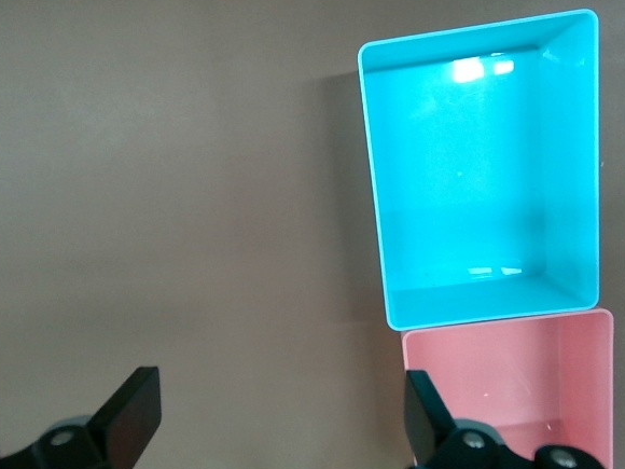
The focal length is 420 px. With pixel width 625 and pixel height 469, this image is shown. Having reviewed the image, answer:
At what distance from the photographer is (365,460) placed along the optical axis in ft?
2.10

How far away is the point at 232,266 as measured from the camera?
0.58 meters

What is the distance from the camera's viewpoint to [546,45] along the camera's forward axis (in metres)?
0.49

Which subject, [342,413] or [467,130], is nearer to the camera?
[467,130]

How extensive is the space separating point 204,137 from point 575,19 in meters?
0.44

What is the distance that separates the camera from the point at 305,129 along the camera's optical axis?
537 mm

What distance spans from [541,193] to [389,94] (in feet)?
0.78

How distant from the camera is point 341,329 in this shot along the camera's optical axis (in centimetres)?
59.5

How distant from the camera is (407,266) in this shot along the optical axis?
57.2 cm

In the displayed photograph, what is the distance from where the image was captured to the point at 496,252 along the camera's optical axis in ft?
1.84

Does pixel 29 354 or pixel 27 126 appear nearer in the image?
pixel 27 126

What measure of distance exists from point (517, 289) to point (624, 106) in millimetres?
263

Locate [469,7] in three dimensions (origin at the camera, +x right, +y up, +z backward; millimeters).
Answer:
(190, 276, -495)

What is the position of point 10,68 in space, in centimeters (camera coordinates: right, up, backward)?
(-39.6, 21.8, -53.9)

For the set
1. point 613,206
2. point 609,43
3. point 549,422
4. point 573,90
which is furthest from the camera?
point 549,422

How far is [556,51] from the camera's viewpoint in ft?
1.54

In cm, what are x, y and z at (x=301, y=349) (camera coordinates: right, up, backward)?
(-1.6, -16.6, -60.5)

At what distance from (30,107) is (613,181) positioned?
2.529ft

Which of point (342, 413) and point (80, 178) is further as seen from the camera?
point (342, 413)

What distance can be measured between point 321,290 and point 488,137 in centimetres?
29.9

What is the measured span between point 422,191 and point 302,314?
237mm

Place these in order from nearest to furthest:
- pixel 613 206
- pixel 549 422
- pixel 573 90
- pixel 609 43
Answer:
pixel 573 90 → pixel 609 43 → pixel 613 206 → pixel 549 422

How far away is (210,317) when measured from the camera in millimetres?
601
